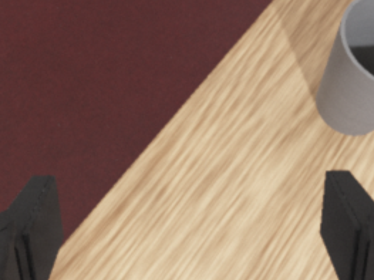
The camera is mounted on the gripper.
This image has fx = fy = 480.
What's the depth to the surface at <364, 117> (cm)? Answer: 38.0 centimeters
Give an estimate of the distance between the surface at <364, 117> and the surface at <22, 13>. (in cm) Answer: 121.2 centimeters
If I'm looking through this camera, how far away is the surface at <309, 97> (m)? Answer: 0.443 meters
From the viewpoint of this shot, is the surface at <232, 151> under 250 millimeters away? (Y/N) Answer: N
